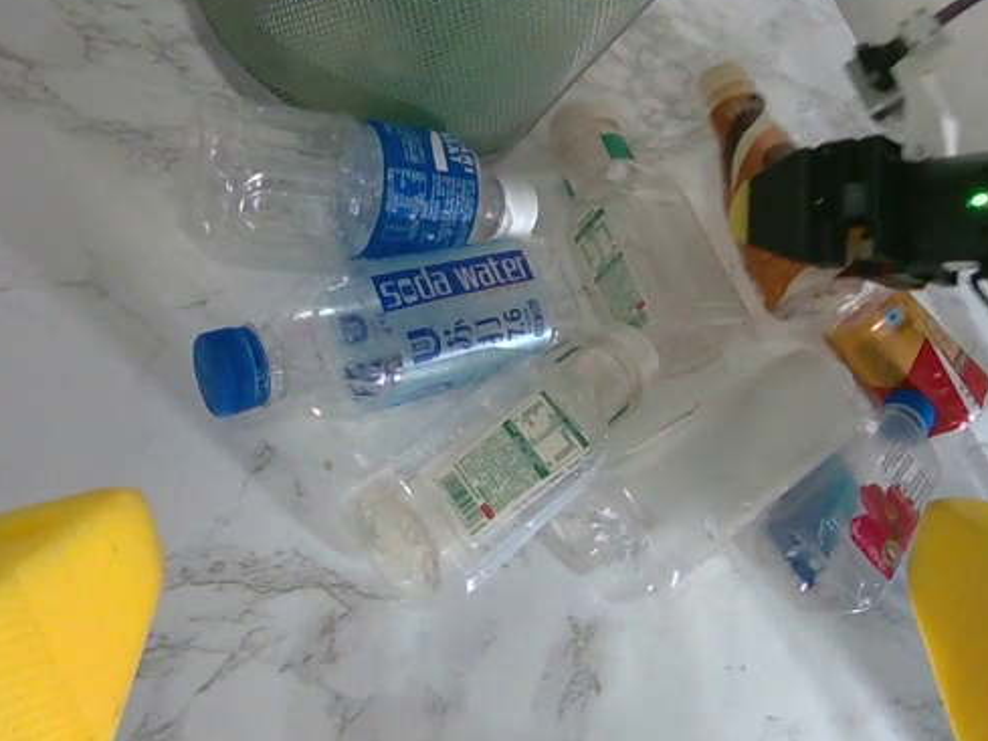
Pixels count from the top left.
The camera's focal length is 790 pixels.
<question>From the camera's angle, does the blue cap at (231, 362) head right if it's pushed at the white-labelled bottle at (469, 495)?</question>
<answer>yes</answer>
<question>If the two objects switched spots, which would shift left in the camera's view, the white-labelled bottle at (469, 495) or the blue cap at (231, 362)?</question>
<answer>the white-labelled bottle</answer>
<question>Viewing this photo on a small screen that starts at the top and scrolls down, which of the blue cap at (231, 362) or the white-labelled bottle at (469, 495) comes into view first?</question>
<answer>the blue cap</answer>
